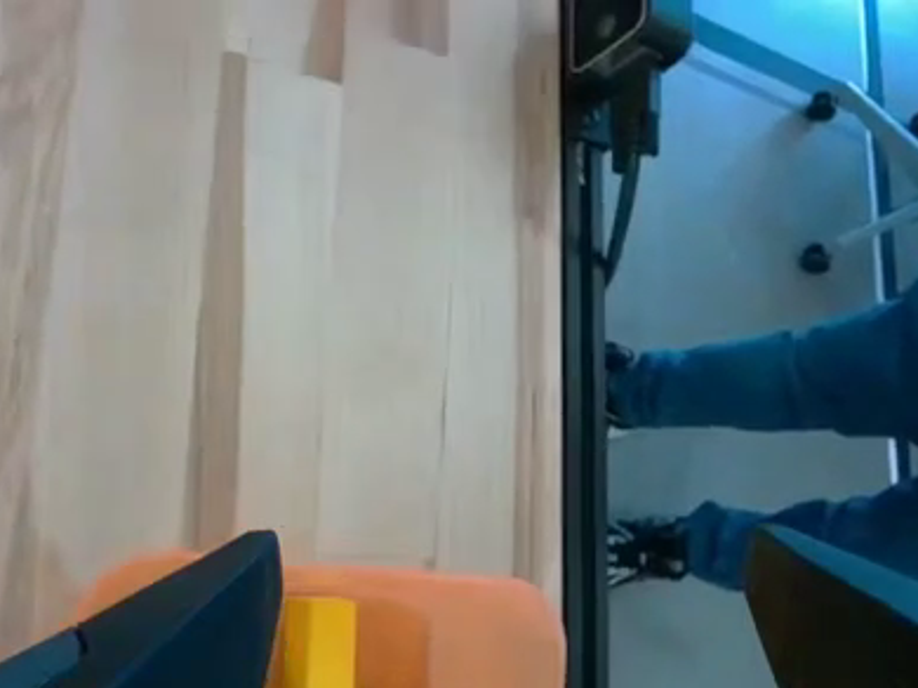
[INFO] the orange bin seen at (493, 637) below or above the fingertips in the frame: below
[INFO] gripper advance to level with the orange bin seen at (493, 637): 14.3 cm
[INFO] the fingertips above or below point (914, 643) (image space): above
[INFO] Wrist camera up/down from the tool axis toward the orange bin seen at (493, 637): down
